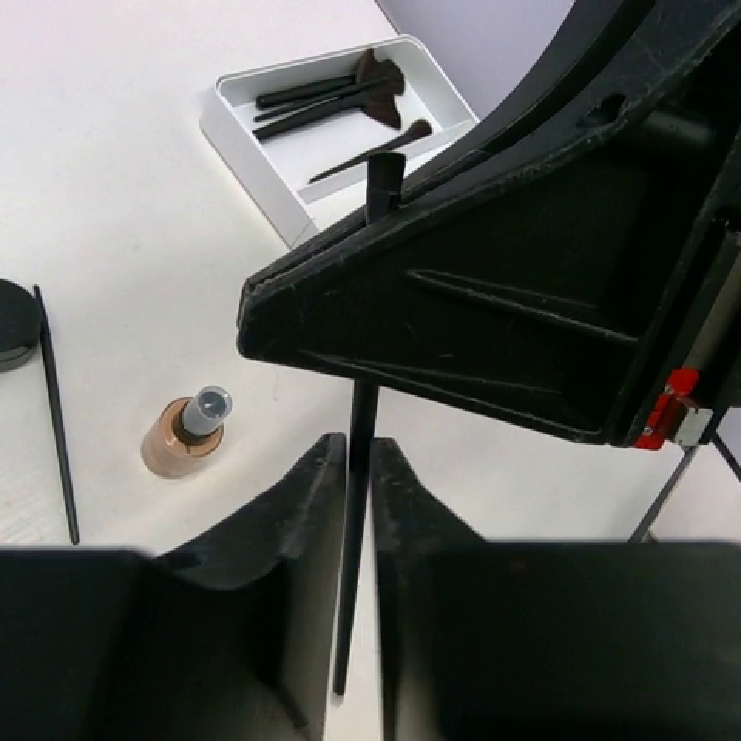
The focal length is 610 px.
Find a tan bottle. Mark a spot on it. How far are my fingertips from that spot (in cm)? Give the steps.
Where the fingertips would meet: at (359, 449), depth ≈ 14.9 cm
Tan bottle: at (187, 433), depth ≈ 32.8 cm
Ahead = object depth − fingertip depth = 32.8 − 14.9 = 17.9 cm
Right of the fingertips ≈ -10.0 cm
Down from the fingertips ≈ 1.2 cm
Distance = √(ahead² + right² + down²) = √(17.9² + (-10.0)² + 1.2²) = 20.5 cm
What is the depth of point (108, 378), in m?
0.374
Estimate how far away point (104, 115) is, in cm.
44.0
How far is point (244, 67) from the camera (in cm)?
53.0
